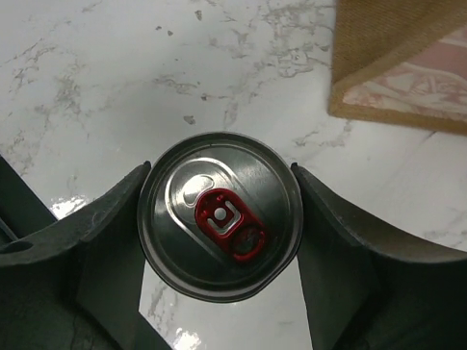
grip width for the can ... 5.1 centimeters
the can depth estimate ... 11.8 centimeters
